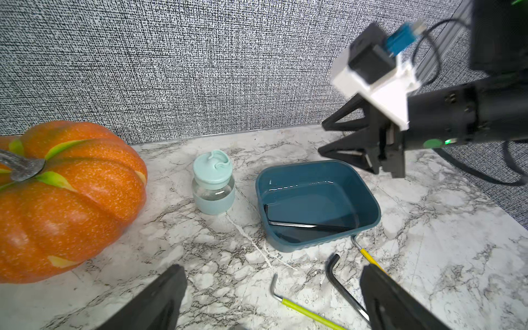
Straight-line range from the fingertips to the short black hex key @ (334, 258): 30.4 centimeters.
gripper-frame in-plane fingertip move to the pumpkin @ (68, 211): 23.6 centimeters to the left and 5.3 centimeters down.
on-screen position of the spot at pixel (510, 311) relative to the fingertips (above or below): Below.
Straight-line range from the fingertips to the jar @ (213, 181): 22.7 centimeters.
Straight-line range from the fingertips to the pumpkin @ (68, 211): 26.6 centimeters.
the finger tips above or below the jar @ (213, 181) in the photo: Below.
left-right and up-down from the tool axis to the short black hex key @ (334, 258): 12.4 centimeters to the right and 21.4 centimeters down.
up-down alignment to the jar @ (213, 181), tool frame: 6.7 centimeters down.
